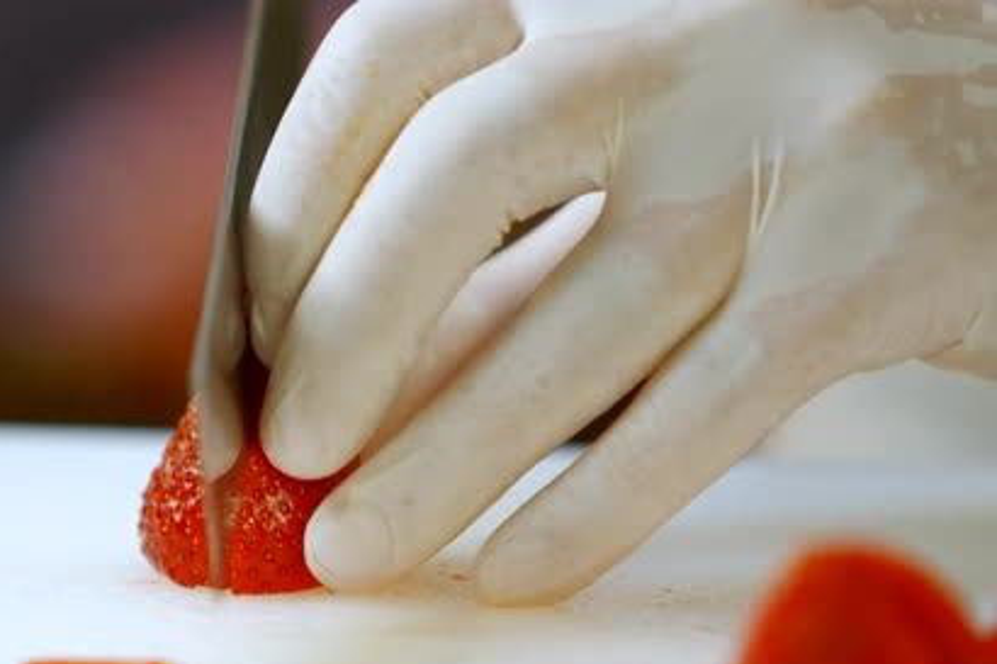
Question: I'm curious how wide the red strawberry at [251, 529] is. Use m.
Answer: 0.027 m

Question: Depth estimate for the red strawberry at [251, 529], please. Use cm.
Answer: 38.8 cm

